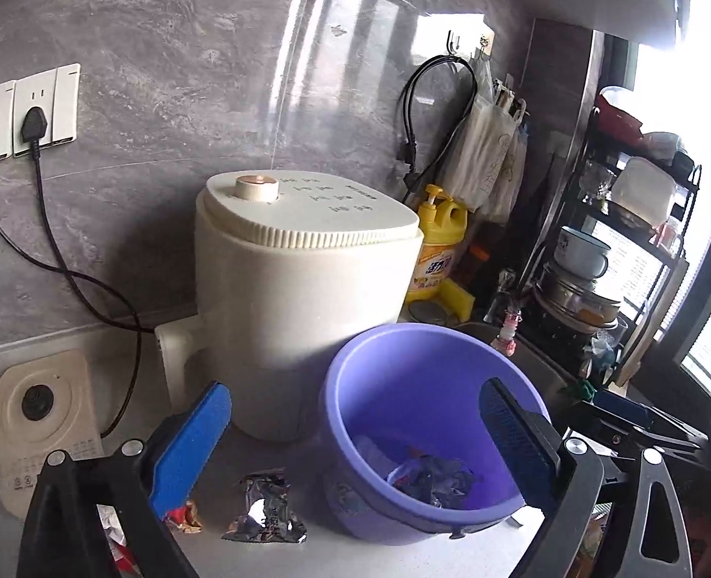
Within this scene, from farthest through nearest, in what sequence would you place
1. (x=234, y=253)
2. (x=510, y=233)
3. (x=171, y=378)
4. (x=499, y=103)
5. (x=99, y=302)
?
(x=510, y=233) > (x=499, y=103) > (x=99, y=302) > (x=171, y=378) > (x=234, y=253)

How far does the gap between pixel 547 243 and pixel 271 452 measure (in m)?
0.71

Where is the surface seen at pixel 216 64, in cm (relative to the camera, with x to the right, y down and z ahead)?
(-15.9, -26.0, 26.7)

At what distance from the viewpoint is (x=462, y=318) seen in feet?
2.08

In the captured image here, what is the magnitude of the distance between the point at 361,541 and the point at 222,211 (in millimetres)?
331

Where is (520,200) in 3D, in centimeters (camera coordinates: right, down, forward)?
(38.8, -20.9, 64.7)

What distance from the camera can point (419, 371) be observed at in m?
0.31

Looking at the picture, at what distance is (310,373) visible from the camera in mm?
264

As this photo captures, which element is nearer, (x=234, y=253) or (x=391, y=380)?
(x=234, y=253)

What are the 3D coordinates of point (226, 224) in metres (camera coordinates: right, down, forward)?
(-0.095, -0.048, 0.215)

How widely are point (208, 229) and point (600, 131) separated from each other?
0.75 m

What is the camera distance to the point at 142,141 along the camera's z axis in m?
0.27

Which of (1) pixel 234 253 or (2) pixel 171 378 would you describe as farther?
(2) pixel 171 378

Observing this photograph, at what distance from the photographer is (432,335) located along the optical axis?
0.977ft

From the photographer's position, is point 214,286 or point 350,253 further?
point 214,286

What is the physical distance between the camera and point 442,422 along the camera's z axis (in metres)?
0.32

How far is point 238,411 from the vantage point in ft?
0.98

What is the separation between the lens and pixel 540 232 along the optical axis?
25.13 inches

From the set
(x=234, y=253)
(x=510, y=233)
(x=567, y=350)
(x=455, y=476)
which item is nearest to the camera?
(x=234, y=253)

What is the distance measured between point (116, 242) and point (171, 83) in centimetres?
20.1

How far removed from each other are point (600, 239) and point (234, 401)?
85.2cm

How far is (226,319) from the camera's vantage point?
9.63 inches

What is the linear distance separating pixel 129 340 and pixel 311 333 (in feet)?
1.02
